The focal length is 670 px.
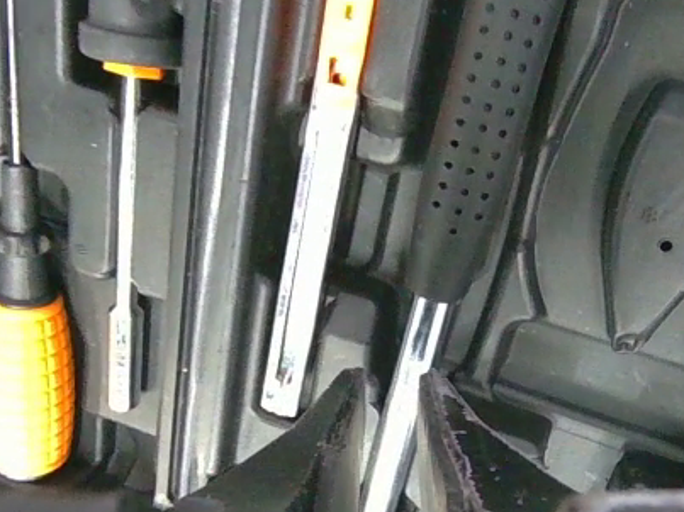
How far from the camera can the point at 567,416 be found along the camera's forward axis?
0.17 meters

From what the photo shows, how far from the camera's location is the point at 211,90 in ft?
0.51

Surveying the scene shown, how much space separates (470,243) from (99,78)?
4.07 inches

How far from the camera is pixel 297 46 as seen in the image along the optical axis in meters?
0.15

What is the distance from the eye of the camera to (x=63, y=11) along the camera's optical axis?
0.17 meters

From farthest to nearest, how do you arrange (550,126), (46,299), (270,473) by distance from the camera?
1. (46,299)
2. (550,126)
3. (270,473)

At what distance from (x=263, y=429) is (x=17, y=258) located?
0.285 feet

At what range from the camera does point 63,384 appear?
8.47 inches

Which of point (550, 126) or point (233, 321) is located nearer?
point (550, 126)

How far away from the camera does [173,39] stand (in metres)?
0.16

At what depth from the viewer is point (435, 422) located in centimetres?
10.5

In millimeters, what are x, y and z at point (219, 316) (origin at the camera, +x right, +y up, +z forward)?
(-31, -16, 172)

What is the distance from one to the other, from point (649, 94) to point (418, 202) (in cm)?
5.5

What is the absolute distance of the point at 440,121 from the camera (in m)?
0.15

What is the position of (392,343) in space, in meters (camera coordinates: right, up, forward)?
(0.013, -0.023, 0.171)

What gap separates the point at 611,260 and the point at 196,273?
0.332 feet

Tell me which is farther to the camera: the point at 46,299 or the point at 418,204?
the point at 46,299

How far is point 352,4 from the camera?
0.461 feet

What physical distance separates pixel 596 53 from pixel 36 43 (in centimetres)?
13.6

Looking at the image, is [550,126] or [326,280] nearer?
[550,126]

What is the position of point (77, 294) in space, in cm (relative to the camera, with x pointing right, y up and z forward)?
(-8.0, -1.2, 20.8)

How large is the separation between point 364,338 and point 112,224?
0.08 meters

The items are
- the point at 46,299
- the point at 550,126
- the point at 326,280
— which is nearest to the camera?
the point at 550,126
